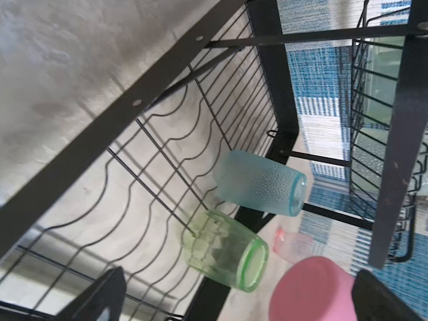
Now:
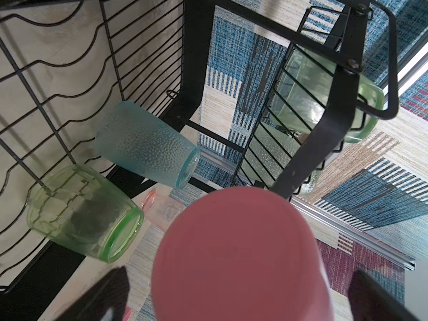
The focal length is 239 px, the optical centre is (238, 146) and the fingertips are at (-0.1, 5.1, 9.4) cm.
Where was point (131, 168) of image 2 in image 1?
[249, 205]
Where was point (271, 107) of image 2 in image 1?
[357, 108]
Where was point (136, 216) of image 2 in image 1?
[261, 247]
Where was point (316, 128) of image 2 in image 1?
[395, 109]
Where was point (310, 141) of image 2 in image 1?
[394, 123]
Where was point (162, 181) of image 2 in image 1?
[278, 211]
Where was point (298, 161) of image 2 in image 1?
[392, 149]
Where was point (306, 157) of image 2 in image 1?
[401, 143]
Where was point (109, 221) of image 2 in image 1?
[239, 253]
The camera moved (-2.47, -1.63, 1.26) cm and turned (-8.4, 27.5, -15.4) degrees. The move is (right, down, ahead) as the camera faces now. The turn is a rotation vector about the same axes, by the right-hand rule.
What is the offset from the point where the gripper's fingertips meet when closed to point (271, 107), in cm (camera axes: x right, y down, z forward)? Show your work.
Same point in image 1: (357, 108)
Lens distortion: small
With the camera's turn undone = (357, 108) rotated by (8.4, -27.5, 15.4) degrees = (246, 93)
Parallax in x = 246 - 271 = -25 px
Pixels from centre = 246 - 238 = 8 px
Depth = (focal length * move right - pixels from centre * move ahead) / parallax = (239 * (-2.47) - 8 * 1.26) / (-25) = (-590.33 - 10.08) / (-25) = -600.41 / (-25) = 24.0 cm
Right of the camera ~ 3.3 cm
Down from the camera ~ -3.7 cm
Offset = (right, down, depth) - fingertips = (3.3, -3.7, 24.0) - (-0.1, 5.1, 9.4) = (3.4, -8.8, 14.6) cm
Would the fingertips close on that exact spot? no
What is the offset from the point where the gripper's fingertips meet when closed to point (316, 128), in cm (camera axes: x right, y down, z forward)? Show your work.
Same point in image 1: (395, 109)
Lens distortion: small
With the camera's turn undone = (395, 109) rotated by (8.4, -27.5, 15.4) degrees = (272, 104)
Parallax in x = 272 - 316 = -44 px
Pixels from centre = 272 - 238 = 34 px
Depth = (focal length * move right - pixels from centre * move ahead) / parallax = (239 * (-2.47) - 34 * 1.26) / (-44) = (-590.33 - 42.84) / (-44) = -633.17 / (-44) = 14.4 cm
Right of the camera = (x - centre x) * depth / focal length = (316 - 238) * 14.4 / 239 = 4.7 cm
Down from the camera = (y - centre y) * depth / focal length = (128 - 146) * 14.4 / 239 = -1.1 cm
Offset = (right, down, depth) - fingertips = (4.7, -1.1, 14.4) - (-0.1, 5.1, 9.4) = (4.8, -6.2, 5.0) cm
Would the fingertips close on that exact spot? no
